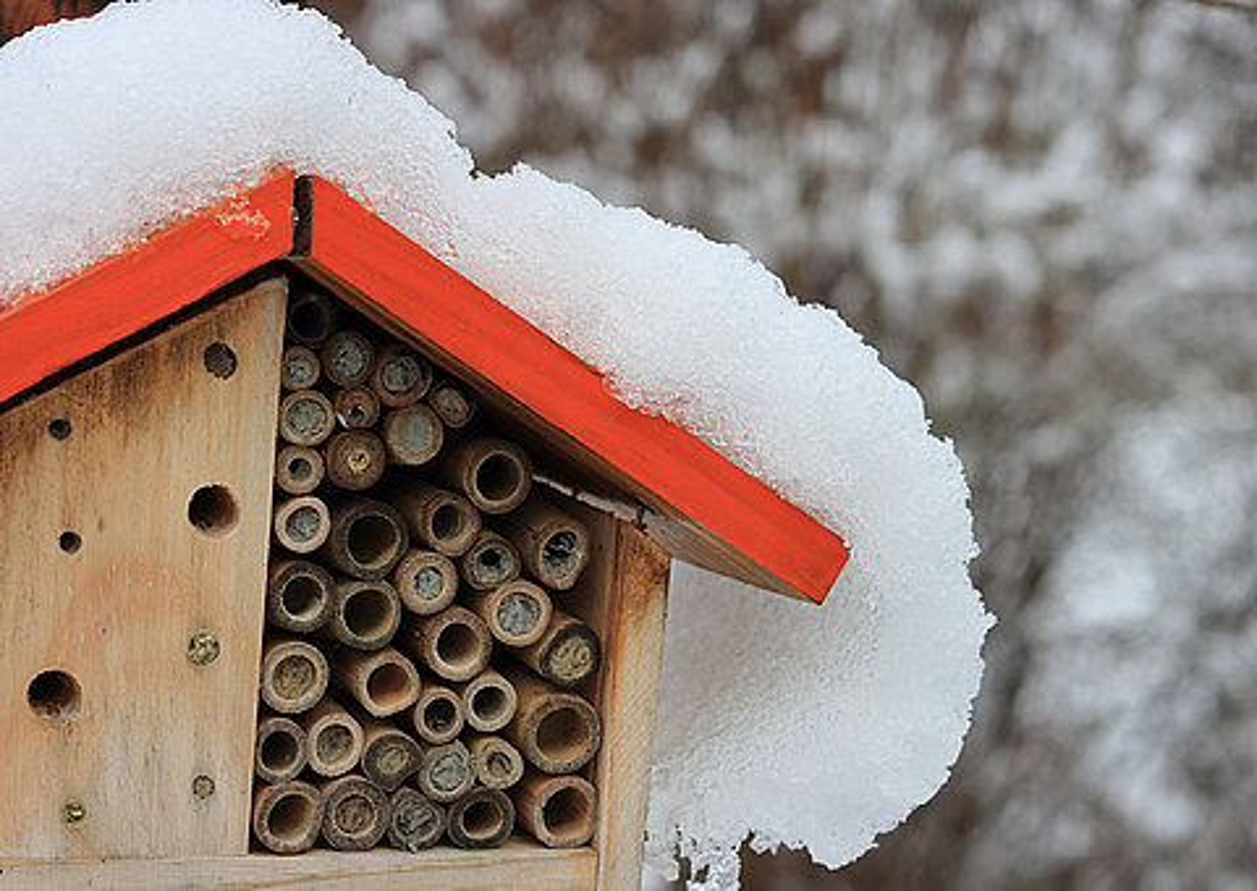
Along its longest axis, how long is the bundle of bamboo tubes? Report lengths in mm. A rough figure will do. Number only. 140
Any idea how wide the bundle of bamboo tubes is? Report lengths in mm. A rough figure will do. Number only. 80
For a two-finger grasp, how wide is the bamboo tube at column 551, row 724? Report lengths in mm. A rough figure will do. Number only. 22
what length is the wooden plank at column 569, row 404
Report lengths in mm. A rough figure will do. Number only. 160
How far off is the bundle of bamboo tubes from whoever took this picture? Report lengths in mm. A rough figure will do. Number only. 600
